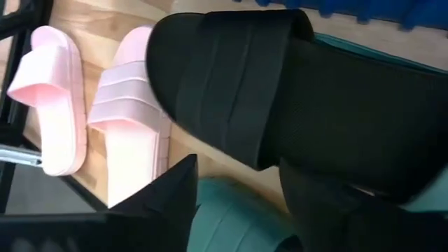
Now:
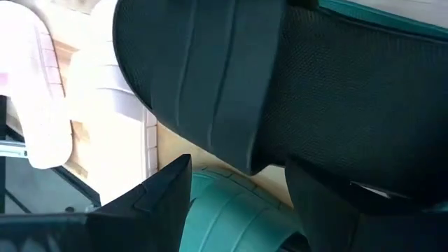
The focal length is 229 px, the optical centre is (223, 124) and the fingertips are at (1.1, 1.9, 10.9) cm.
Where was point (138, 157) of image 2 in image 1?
[148, 164]
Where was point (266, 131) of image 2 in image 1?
[270, 136]
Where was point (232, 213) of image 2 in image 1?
[234, 218]
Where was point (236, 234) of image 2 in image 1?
[237, 236]
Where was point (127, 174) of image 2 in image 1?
[137, 181]
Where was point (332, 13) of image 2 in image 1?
[326, 45]
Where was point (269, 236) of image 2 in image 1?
[267, 238]
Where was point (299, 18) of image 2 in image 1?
[300, 48]
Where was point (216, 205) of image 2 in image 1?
[219, 210]
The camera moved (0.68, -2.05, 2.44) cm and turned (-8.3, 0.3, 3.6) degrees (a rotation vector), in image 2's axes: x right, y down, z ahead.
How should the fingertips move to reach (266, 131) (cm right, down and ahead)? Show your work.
Match in image 1: (270, 136)
Lens distortion: small
Without the rotation = (270, 136) rotated by (8.3, -0.3, -3.6) degrees = (269, 100)
Shift in y = 100 - 131 = -31 px
Pixels from centre = 100 - 124 = -24 px
Depth = (focal length * move down - pixels from centre * move ahead) / shift = (229 * (-2.05) - (-24) * 2.44) / (-31) = (-469.45 - (-58.56)) / (-31) = -410.89 / (-31) = 13.3 cm
Right of the camera = (x - centre x) * depth / focal length = (266 - 223) * 13.3 / 229 = 2.5 cm
Down from the camera = (y - centre y) * depth / focal length = (131 - 124) * 13.3 / 229 = 0.4 cm
From the fingertips = (right, down, depth) - fingertips = (2.5, 0.4, 13.3) - (1.1, 1.9, 10.9) = (1.4, -1.5, 2.4) cm
Is that point where the fingertips would close? no
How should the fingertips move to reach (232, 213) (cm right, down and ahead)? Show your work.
Match in image 1: (234, 218)
Lens distortion: small
Without the rotation = (234, 218) rotated by (8.3, -0.3, -3.6) degrees = (237, 180)
Shift in y = 180 - 213 = -33 px
Pixels from centre = 180 - 124 = 56 px
Depth = (focal length * move down - pixels from centre * move ahead) / shift = (229 * (-2.05) - 56 * 2.44) / (-33) = (-469.45 - 136.64) / (-33) = -606.09 / (-33) = 18.4 cm
Right of the camera = (x - centre x) * depth / focal length = (232 - 223) * 18.4 / 229 = 0.7 cm
Down from the camera = (y - centre y) * depth / focal length = (213 - 124) * 18.4 / 229 = 7.2 cm
From the fingertips = (right, down, depth) - fingertips = (0.7, 7.2, 18.4) - (1.1, 1.9, 10.9) = (-0.4, 5.3, 7.5) cm
Is that point where the fingertips would close? no
